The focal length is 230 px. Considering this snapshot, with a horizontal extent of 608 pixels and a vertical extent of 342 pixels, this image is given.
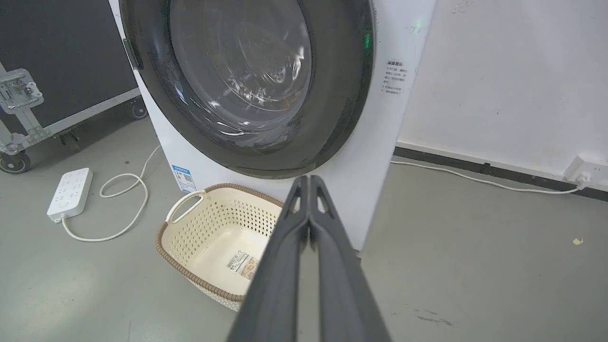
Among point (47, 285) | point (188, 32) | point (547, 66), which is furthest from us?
point (547, 66)

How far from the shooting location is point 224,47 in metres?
0.454

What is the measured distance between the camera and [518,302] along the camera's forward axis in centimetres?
53.2

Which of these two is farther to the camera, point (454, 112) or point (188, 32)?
point (454, 112)

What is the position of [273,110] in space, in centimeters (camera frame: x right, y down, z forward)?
(-6.0, -12.2, 48.7)

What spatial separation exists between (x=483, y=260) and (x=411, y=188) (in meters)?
0.310

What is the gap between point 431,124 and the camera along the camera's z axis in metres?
0.879

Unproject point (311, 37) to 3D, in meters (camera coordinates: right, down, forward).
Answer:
(0.014, -0.190, 0.333)

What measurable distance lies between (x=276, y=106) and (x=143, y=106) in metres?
1.167

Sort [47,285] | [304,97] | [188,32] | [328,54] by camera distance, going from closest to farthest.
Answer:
[328,54], [304,97], [188,32], [47,285]

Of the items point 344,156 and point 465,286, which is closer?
point 344,156

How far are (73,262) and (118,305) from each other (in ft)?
0.726

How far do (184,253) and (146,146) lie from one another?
0.725 m

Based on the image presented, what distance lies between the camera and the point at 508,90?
723 millimetres

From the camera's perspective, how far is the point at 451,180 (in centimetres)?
88.7

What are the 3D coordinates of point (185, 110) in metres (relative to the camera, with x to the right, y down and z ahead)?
(-0.260, -0.131, 0.513)

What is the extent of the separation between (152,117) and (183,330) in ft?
1.707

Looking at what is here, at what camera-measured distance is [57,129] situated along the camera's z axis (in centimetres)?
88.5

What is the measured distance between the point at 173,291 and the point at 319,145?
0.503 m

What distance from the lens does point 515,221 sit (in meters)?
0.725

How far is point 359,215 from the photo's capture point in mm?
534

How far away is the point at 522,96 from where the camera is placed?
72.0cm
